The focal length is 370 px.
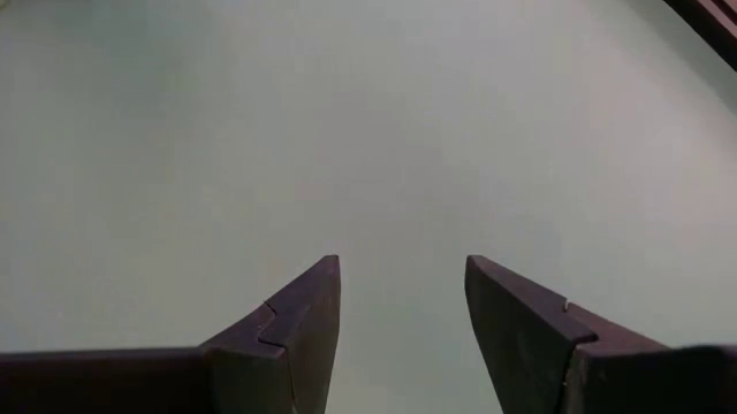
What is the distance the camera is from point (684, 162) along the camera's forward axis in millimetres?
240

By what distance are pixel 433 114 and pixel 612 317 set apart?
16.9cm

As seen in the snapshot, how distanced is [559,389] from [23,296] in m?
0.320

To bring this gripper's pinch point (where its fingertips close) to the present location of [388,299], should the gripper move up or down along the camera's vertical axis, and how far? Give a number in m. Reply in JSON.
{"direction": "down", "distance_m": 0.039}

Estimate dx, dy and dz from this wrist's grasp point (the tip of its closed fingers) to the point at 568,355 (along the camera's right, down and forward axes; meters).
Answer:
(0.021, 0.006, -0.048)

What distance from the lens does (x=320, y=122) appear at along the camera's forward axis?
0.256 m

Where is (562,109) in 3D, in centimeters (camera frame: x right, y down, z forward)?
(12.5, -6.6, 25.0)

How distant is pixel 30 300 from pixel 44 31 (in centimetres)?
19.7

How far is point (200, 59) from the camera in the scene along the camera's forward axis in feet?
0.882

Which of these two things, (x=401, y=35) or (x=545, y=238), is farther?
(x=401, y=35)

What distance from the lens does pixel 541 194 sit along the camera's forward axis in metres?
0.241

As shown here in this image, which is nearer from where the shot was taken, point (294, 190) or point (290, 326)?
point (290, 326)

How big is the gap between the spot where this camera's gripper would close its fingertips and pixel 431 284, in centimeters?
13.1

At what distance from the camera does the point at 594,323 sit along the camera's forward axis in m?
0.068

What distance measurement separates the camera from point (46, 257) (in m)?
0.248

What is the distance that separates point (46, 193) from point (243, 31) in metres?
0.177

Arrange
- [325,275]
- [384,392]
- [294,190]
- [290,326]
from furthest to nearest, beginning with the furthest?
[294,190], [384,392], [325,275], [290,326]

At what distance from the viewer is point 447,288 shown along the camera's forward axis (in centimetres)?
23.4

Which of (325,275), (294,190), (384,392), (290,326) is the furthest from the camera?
(294,190)

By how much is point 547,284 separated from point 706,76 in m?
0.178

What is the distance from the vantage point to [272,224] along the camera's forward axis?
9.66 inches

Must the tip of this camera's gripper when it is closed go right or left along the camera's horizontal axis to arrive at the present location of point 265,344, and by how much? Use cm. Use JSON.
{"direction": "left", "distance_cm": 2.8}

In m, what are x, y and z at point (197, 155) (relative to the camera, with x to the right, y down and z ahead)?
(-0.122, -0.036, 0.256)

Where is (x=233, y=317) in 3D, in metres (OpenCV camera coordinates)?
(-0.090, 0.070, 0.236)

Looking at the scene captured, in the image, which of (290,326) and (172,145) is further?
(172,145)

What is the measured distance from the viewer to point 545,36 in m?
0.259

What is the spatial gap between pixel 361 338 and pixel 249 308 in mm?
73
